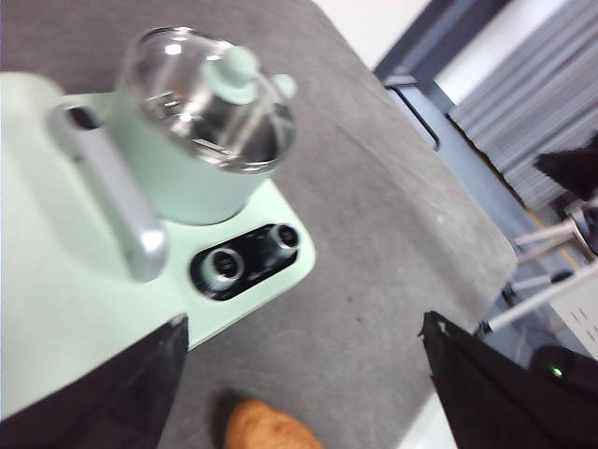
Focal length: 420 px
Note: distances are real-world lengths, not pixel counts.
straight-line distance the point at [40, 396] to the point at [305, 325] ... 282 mm
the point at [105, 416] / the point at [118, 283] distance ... 231 mm
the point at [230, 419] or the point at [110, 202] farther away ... The point at [230, 419]
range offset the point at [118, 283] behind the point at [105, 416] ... 212 mm
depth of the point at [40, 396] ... 238 mm
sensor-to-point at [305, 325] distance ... 478 mm
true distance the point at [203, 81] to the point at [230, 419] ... 283 mm
